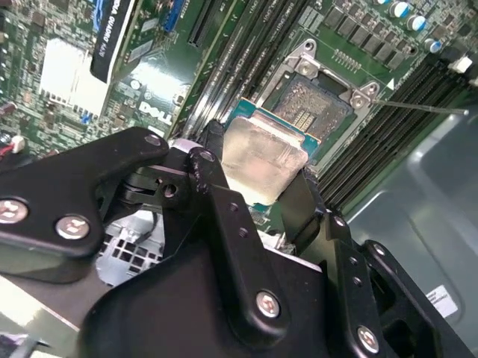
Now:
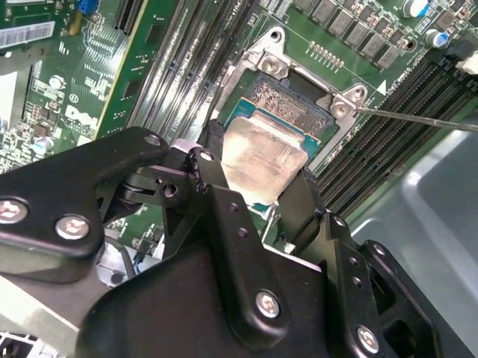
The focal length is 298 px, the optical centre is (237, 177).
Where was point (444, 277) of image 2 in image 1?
[440, 227]
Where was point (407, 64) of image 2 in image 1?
[410, 65]
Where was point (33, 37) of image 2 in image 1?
[142, 53]
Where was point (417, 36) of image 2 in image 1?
[418, 44]
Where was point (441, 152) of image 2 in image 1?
[439, 135]
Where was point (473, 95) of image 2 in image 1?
[463, 88]
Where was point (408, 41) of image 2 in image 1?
[411, 48]
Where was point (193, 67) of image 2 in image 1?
[245, 70]
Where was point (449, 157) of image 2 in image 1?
[445, 139]
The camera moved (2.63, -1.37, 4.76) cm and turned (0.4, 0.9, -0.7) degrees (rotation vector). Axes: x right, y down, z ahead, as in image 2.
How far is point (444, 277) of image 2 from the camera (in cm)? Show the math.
Same point in image 1: (440, 227)
Lens distortion: small
Without the rotation = (440, 227) rotated by (-0.4, -0.9, 0.7) degrees = (433, 231)
Disparity in y = 231 - 277 = -46 px
Pixels from centre = 231 - 177 = 54 px
Depth = (focal length * move down - pixels from centre * move ahead) / disparity = (298 * (-1.37) - 54 * 4.76) / (-46) = (-408.26 - 257.04) / (-46) = -665.3 / (-46) = 14.5 cm
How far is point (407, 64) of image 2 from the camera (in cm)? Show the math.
Same point in image 1: (410, 65)
Lens distortion: small
Without the rotation = (410, 65) rotated by (-0.4, -0.9, 0.7) degrees = (405, 70)
Disparity in y = 70 - 64 = 6 px, too small to triangulate
Depth by eye: about 15.5 cm
